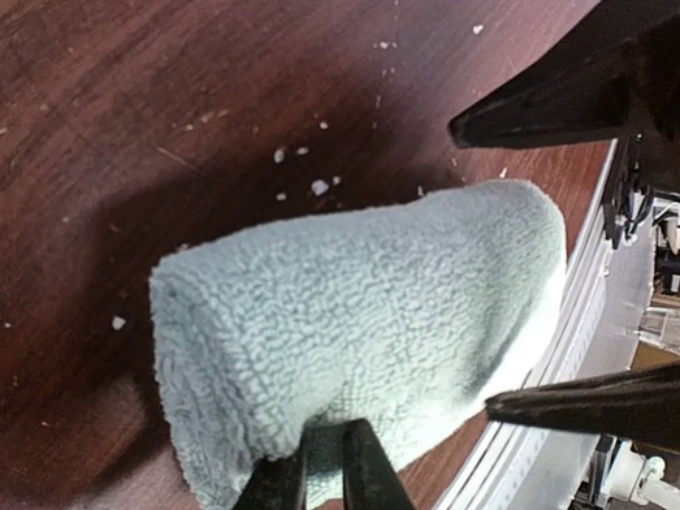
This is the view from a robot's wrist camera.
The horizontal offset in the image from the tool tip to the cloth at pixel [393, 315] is 1.3 centimeters to the right.
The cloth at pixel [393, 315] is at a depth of 8.2 centimeters.
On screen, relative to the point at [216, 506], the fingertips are higher.
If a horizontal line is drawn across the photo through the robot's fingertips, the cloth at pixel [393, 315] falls above it.
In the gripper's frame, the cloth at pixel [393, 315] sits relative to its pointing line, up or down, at 3.4 centimeters up.
